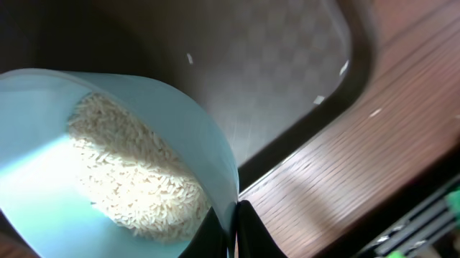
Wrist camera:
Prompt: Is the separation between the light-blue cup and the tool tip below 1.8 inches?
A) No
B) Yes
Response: A

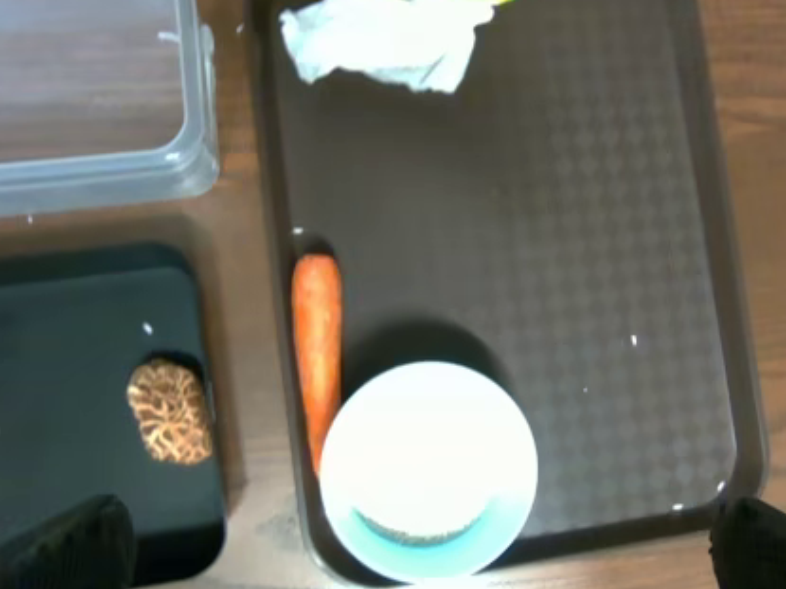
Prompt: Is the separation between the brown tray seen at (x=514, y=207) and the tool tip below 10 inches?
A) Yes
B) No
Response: B

